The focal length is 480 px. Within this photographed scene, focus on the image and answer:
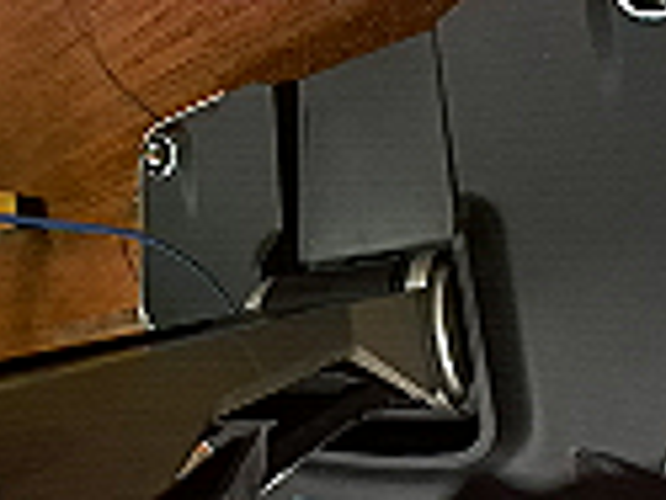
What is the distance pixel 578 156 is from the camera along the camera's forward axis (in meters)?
0.386

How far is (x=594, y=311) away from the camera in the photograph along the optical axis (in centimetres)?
36.7

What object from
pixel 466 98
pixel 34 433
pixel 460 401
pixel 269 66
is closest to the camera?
pixel 34 433

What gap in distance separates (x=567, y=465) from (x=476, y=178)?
23.9cm

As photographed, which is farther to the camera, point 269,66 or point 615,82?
point 269,66

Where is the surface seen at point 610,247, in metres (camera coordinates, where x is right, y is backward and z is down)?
(0.216, -0.369, -0.002)

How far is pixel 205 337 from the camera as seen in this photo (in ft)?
0.592

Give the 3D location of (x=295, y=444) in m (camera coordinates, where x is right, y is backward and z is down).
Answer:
(-0.019, -0.253, 0.102)

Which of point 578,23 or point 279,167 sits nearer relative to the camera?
point 578,23

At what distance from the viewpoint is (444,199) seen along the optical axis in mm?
457

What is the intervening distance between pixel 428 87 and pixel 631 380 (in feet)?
1.074

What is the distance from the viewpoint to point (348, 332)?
0.271 meters

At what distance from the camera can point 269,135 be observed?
54.9cm

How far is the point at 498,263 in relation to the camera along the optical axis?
399 millimetres

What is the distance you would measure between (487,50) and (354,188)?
18.7cm

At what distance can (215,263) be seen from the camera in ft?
1.868

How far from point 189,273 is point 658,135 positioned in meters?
0.500

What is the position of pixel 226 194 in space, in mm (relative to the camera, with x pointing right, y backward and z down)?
(-126, -573, -66)

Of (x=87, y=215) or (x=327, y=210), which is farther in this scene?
(x=87, y=215)

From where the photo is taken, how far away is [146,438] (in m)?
0.150

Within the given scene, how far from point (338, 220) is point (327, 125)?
119 millimetres

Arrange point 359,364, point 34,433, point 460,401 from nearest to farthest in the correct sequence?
point 34,433 < point 359,364 < point 460,401
